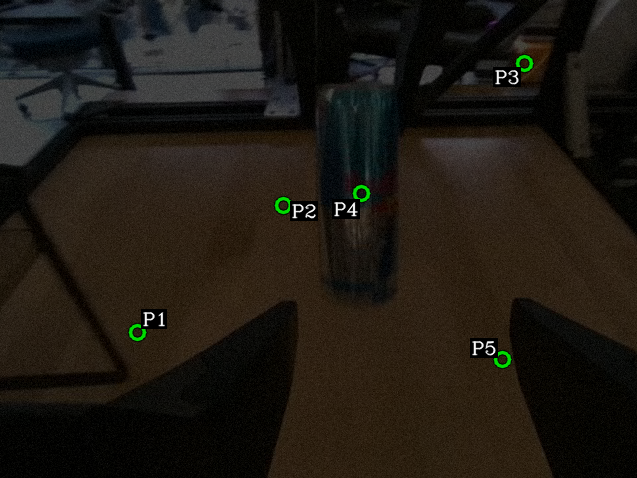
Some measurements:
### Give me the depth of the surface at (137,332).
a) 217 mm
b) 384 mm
b)

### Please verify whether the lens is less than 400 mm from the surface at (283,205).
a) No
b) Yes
a)

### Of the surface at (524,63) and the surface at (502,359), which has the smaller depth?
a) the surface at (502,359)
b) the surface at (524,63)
a)

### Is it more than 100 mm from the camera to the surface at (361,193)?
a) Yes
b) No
a)

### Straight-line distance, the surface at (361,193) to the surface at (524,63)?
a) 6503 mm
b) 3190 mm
b)

